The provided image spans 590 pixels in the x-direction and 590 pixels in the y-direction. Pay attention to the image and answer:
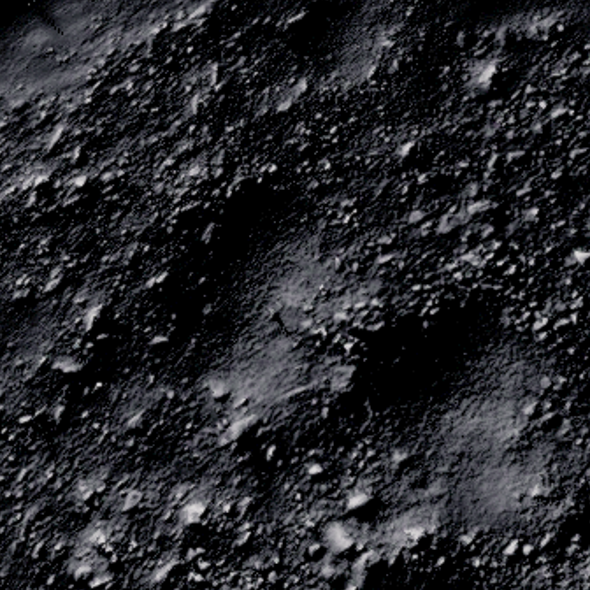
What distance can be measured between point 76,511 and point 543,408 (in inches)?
76.1

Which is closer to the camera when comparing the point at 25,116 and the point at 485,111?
the point at 485,111

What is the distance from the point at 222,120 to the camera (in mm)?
3094

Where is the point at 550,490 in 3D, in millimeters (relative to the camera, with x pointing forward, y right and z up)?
(2172, 875, -648)

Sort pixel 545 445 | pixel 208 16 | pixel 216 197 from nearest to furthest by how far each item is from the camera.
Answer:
pixel 545 445 < pixel 216 197 < pixel 208 16

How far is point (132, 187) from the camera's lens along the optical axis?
308 cm

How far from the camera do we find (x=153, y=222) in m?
2.96

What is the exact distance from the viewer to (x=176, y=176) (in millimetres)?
3033

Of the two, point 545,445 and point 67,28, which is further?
point 67,28

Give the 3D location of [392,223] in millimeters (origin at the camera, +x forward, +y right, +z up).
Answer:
(2641, 449, 349)

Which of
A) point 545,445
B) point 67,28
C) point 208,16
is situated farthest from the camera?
point 67,28

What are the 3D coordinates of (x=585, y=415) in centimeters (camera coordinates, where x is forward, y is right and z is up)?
(222, 104, -40)

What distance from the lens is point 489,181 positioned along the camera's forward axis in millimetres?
2603

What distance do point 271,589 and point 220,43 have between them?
9.37 ft

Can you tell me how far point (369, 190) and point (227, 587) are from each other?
5.74ft

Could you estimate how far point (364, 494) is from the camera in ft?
7.55

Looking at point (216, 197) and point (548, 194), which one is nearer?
point (548, 194)

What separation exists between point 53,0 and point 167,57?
4.58ft

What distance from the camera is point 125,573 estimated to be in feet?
7.87

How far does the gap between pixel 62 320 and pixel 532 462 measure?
2.19 metres

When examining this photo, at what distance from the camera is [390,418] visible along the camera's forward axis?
2.36m

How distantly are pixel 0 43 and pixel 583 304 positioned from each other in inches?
165

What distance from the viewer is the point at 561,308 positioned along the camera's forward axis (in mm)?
2356
